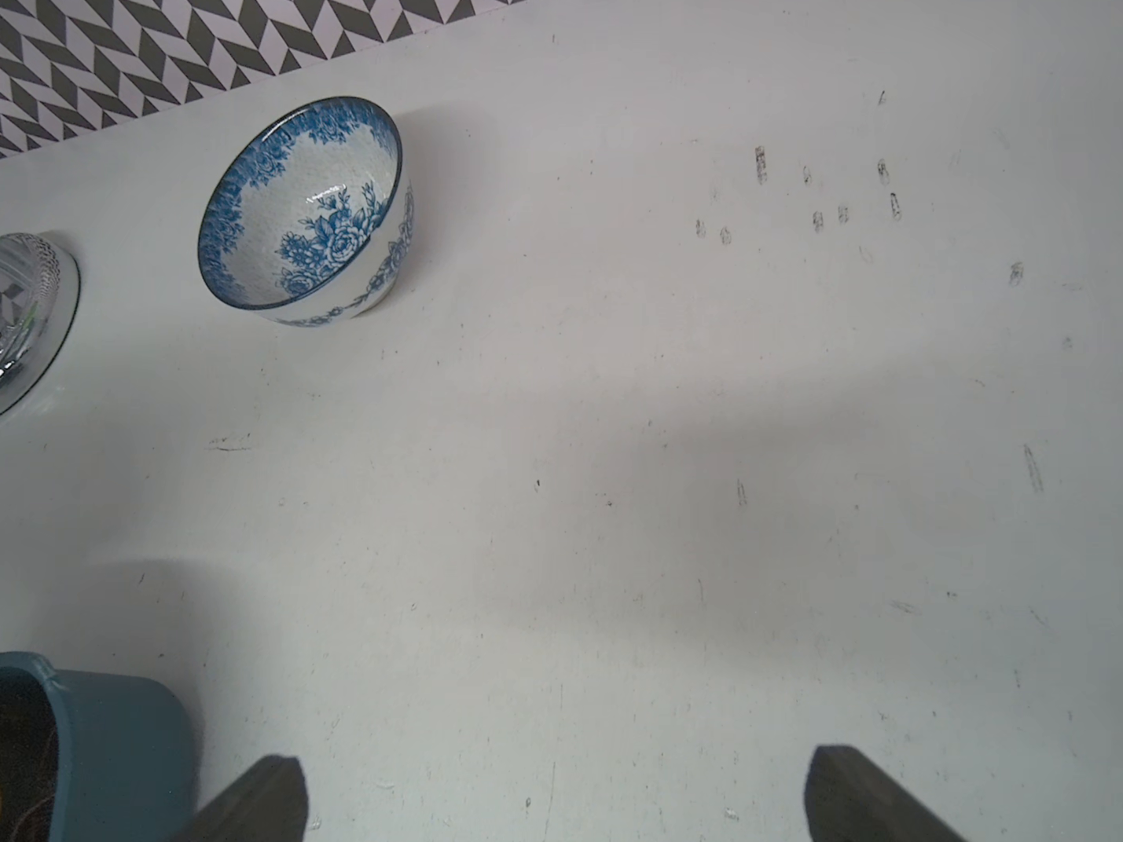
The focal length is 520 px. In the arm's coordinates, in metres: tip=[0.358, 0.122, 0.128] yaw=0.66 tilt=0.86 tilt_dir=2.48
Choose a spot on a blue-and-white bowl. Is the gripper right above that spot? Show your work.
Blue-and-white bowl: pixel (300, 212)
Going straight down, the gripper lands at: (617, 726)
Offset right in the picture ~ -0.167 m
Offset up in the picture ~ 0.256 m
Picture right, in the arm's axes = (cos(yaw), sin(yaw)) = (cos(0.66), sin(0.66)) = (0.790, 0.613)
Picture up, in the arm's axes = (-sin(yaw), cos(yaw)) = (-0.613, 0.790)
Move = offset right * picture right + offset up * picture up = -0.167 * (0.790, 0.613) + 0.256 * (-0.613, 0.790) = (-0.289, 0.100) m
New position = tip + move = (0.358, 0.122) + (-0.289, 0.100) = (0.069, 0.222) m
Distance to move = sqrt((-0.289)**2 + 0.100**2) = 0.306 m
Lined up (within 0.02 m)? 0.306 >= 0.02, so no
